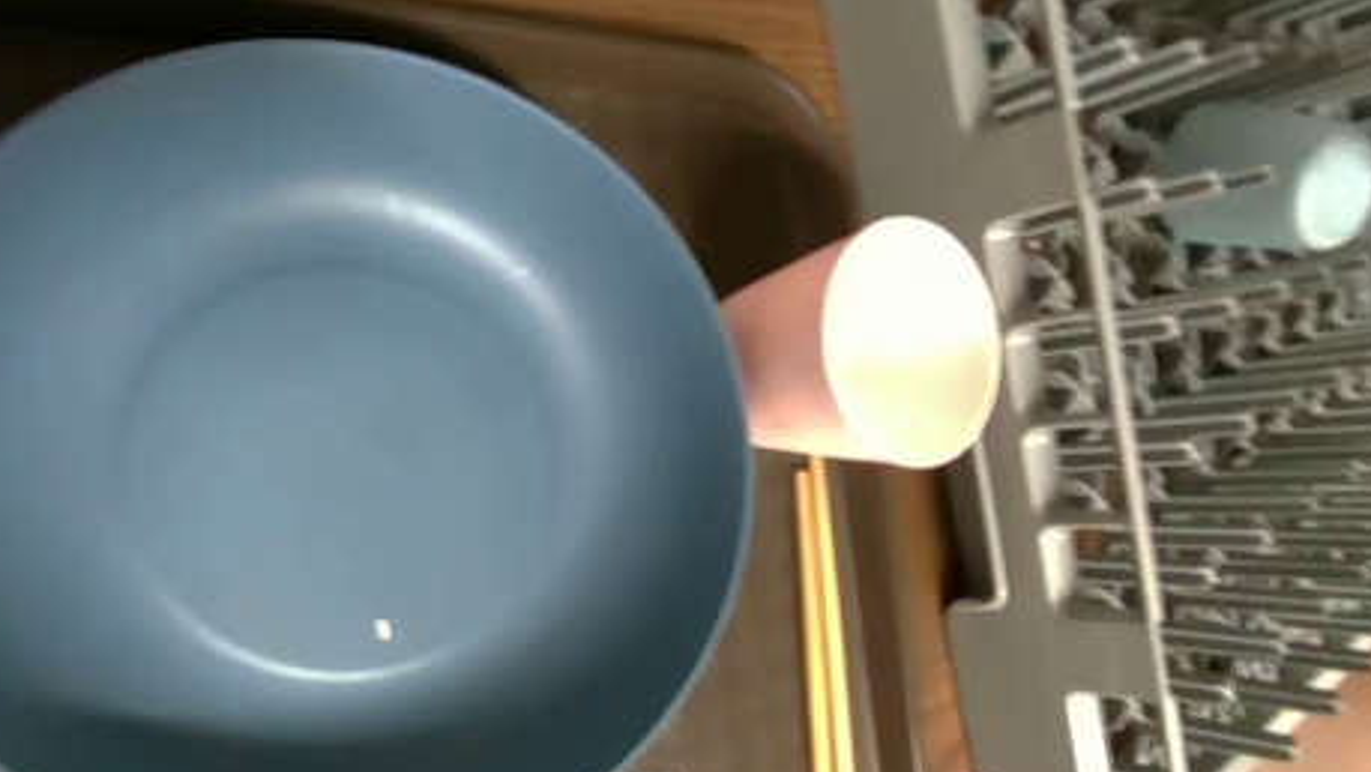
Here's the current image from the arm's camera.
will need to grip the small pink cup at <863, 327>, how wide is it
8.4 cm.
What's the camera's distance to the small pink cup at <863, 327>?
31.8 cm.
